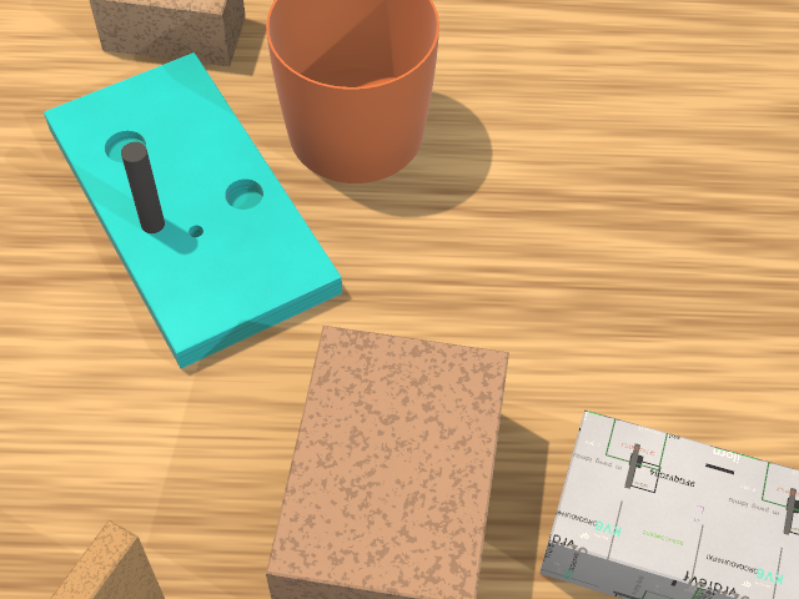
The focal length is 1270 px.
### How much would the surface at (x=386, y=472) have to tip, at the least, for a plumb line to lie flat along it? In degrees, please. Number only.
90

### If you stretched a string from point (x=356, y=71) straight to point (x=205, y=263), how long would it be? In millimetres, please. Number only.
133

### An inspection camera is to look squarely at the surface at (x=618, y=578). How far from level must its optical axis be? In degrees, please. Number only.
0

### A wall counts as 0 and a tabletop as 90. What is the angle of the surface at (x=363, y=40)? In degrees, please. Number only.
5

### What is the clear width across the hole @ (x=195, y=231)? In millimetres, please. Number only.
7

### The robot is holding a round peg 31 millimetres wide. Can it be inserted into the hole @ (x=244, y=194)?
no

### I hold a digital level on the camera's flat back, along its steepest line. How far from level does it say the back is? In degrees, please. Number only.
33

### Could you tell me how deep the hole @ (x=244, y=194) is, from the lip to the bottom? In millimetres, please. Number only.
8

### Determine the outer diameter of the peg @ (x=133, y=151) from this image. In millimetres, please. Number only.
11

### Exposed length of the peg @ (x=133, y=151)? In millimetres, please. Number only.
50

